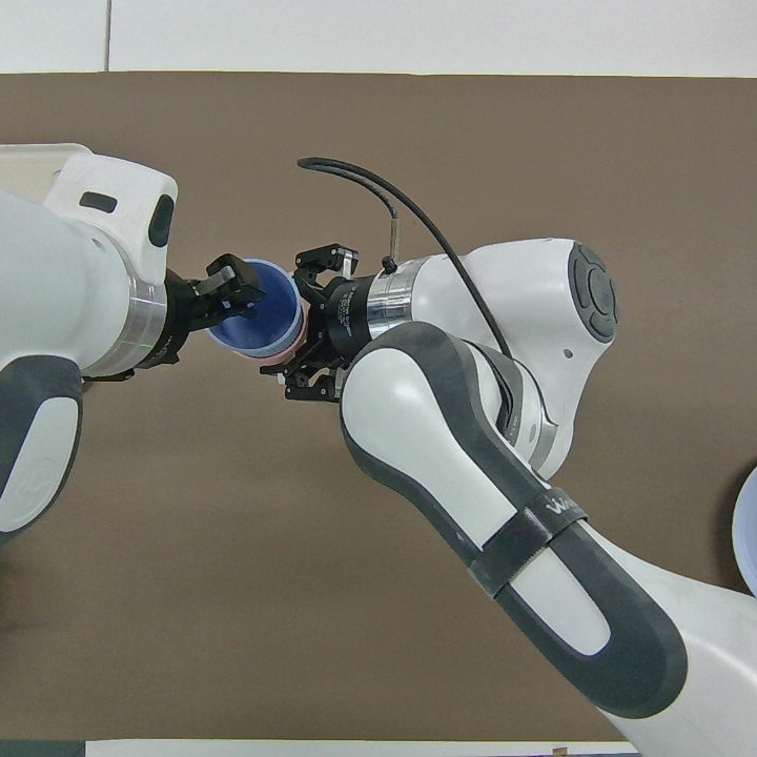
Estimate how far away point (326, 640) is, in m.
0.821
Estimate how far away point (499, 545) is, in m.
0.376
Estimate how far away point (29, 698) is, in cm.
80.9
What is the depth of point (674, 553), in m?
0.838
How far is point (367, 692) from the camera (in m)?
0.817
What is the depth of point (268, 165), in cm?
88.6
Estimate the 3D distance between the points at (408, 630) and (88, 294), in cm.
59.3
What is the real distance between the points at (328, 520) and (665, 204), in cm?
55.9
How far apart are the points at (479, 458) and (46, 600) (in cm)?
65.5
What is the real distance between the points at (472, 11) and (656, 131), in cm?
27.9
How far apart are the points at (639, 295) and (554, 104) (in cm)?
26.0
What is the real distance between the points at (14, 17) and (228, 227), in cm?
39.5
